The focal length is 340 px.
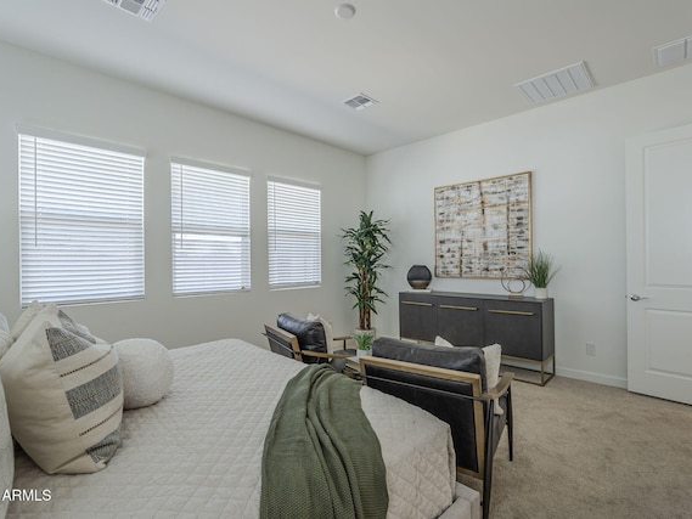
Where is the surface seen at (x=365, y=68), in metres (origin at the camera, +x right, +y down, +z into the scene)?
(0.18, -1.70, 3.06)

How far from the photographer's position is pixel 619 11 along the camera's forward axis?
2318mm

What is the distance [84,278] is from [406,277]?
3.71 m

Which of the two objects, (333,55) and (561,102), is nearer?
(333,55)

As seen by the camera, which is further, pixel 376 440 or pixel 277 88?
pixel 277 88

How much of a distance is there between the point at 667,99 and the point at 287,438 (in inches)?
166

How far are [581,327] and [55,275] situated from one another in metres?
4.98

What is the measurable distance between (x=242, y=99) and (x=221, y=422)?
327cm

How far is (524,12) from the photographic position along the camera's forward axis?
91.6 inches

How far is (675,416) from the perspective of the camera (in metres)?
2.69

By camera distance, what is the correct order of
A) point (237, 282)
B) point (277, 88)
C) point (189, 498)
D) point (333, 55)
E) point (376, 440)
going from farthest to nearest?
point (237, 282), point (277, 88), point (333, 55), point (376, 440), point (189, 498)

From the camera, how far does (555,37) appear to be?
2583mm

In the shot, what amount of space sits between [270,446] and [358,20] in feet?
8.73

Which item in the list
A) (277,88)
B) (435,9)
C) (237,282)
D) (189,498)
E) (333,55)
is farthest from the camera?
(237,282)

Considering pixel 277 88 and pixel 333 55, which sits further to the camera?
pixel 277 88

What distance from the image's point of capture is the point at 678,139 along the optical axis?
2930 millimetres

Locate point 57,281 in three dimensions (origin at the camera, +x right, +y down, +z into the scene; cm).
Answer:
(-240, 18, 291)

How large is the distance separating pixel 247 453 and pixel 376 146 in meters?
4.72

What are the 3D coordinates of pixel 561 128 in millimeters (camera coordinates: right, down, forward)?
(2341, -1426, 3689)

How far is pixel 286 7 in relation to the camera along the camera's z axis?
2.31 metres

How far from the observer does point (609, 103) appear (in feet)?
11.1

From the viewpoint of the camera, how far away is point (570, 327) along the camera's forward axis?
364 cm

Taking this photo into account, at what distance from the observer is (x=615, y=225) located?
11.0ft
